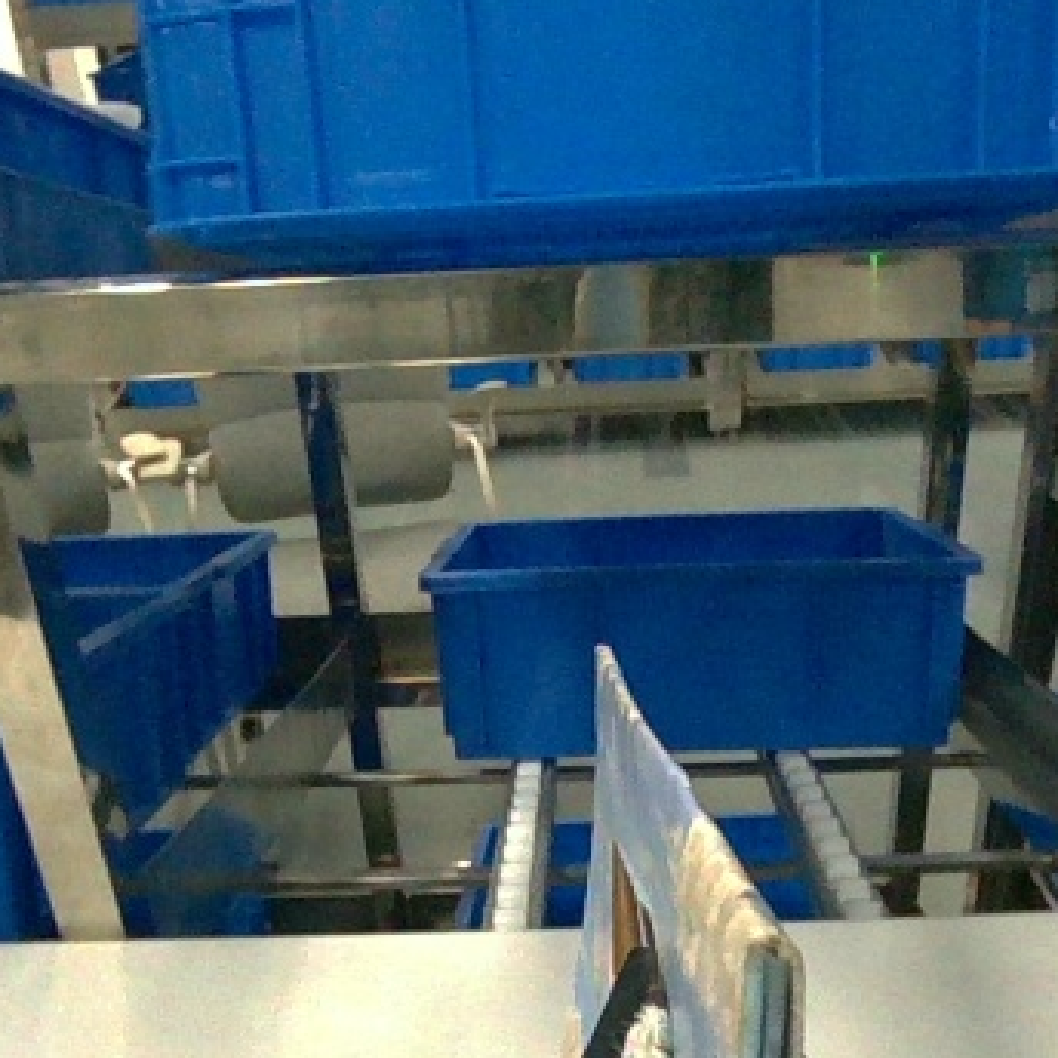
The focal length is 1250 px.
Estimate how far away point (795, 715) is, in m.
1.071
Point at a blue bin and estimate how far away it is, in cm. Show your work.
Pixel: (791, 628)
Opposite edges: (437, 641), (959, 625)
Span in the image = √((959 − 437)² + (641 − 625)²) = 522 px
Actual span ≈ 44.0 cm
Distance = focal length × actual span ÷ span in the image = 1250 × 44.0 ÷ 522 = 105.4 cm
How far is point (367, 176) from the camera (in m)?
0.519
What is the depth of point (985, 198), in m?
0.512
